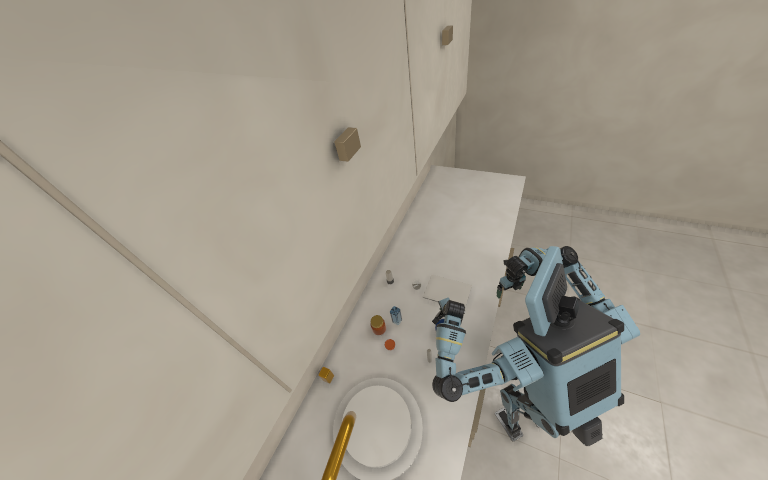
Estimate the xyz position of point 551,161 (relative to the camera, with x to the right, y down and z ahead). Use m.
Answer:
(1.802, -0.845, 3.199)

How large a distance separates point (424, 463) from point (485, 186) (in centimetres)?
196.4

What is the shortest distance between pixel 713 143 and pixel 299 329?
364.3cm

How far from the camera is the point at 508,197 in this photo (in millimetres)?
2346

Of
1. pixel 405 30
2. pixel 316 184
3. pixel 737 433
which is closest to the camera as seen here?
pixel 316 184

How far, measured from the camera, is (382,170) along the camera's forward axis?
3.718 ft

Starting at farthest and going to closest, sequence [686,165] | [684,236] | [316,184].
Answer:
[684,236] > [686,165] > [316,184]

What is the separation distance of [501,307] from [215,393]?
8.391 feet

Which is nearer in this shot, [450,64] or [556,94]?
[450,64]

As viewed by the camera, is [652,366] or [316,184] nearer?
[316,184]

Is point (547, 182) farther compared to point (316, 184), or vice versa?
point (547, 182)

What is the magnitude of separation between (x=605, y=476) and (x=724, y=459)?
728 mm

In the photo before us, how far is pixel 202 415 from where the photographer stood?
1.977 ft

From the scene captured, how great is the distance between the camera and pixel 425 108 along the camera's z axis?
4.673 feet

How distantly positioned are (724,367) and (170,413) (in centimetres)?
334.8

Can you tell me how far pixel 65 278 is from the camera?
36.7cm

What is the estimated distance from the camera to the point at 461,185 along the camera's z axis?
2.528 meters

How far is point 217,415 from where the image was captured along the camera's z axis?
639 mm

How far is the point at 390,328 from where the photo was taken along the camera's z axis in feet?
5.686

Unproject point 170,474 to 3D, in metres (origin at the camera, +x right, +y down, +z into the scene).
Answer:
(-0.405, 0.445, 0.564)

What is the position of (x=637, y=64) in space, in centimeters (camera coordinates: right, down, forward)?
(202.2, -140.0, 237.2)

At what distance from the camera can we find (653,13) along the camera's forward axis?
2.144 meters

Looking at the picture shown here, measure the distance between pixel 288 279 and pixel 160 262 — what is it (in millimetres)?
320
